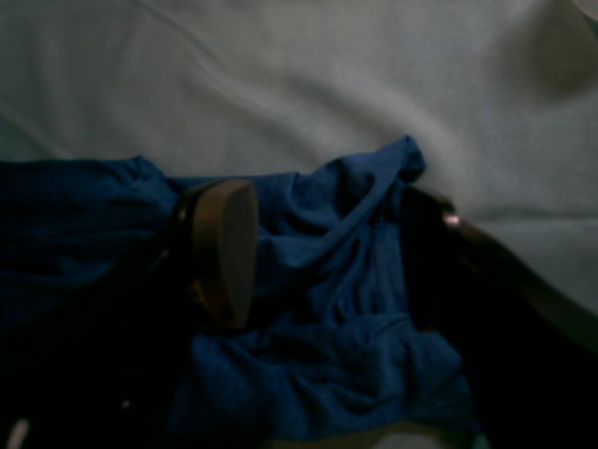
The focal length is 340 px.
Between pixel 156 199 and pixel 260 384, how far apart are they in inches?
5.61

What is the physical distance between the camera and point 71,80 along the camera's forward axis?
11.93 inches

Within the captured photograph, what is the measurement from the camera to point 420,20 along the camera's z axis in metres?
0.270

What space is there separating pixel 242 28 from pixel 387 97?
0.141m

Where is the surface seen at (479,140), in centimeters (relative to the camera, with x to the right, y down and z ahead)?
(13.0, -6.1, 23.6)

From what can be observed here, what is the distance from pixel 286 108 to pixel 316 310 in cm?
15.5

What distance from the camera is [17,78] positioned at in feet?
1.020

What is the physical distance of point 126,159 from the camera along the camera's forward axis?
0.893 feet

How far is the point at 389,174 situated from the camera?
8.34 inches

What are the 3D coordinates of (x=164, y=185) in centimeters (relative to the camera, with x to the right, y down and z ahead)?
(-9.7, -2.8, 25.6)

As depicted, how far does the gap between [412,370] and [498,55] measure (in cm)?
23.9

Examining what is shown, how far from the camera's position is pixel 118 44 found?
1.010 ft

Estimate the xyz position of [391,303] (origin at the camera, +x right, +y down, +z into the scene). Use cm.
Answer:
(5.7, 4.9, 20.6)

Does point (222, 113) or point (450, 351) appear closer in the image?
point (450, 351)

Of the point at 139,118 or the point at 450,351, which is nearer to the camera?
the point at 450,351

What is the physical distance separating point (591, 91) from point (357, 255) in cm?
21.2

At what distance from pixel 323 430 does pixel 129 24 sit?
358 mm

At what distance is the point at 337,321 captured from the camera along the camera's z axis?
205 mm

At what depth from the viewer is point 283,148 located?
258 mm

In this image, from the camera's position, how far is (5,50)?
1.060 ft

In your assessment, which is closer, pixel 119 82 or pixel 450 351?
pixel 450 351
